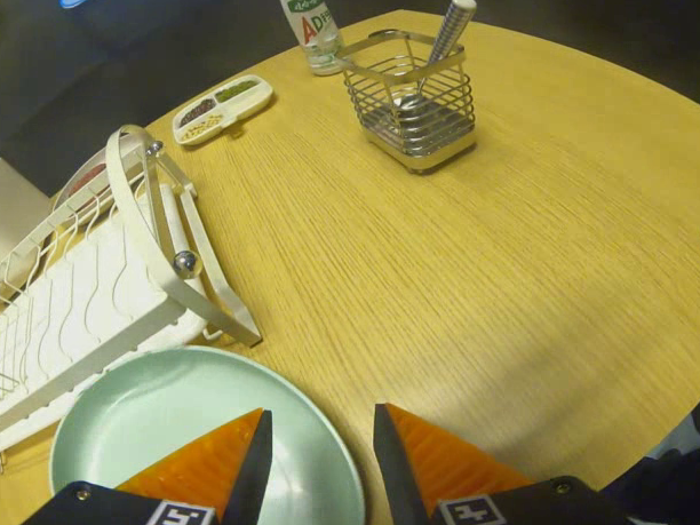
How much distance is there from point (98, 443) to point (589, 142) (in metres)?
0.486

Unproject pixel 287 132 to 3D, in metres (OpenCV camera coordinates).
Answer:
(-0.071, -0.176, 0.411)

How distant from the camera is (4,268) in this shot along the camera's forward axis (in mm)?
344

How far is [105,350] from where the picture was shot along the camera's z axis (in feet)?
0.646

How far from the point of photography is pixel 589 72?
32.2cm

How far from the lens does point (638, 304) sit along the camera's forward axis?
17.3 centimetres

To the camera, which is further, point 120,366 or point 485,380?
point 120,366

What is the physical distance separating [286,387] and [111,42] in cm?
81.7

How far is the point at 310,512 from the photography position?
0.152 meters

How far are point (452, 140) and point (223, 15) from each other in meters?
0.691

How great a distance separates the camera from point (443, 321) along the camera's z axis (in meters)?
0.213

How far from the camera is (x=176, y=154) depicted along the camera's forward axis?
0.476 meters

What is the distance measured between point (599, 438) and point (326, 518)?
147 mm

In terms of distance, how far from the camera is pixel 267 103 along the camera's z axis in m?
0.464

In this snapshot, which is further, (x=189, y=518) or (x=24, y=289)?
(x=24, y=289)

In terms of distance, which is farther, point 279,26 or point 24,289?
point 279,26

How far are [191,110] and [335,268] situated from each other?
0.470 m

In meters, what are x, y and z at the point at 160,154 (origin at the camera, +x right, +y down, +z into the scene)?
(-0.197, -0.131, 0.343)

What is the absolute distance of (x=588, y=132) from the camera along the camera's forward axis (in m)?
0.268

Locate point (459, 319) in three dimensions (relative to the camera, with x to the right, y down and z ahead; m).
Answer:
(0.064, 0.038, 0.211)

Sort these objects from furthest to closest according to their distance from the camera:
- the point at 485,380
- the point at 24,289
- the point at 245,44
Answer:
the point at 245,44 → the point at 24,289 → the point at 485,380

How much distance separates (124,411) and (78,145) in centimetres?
72.8

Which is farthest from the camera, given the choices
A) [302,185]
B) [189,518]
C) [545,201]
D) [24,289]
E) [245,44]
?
[245,44]
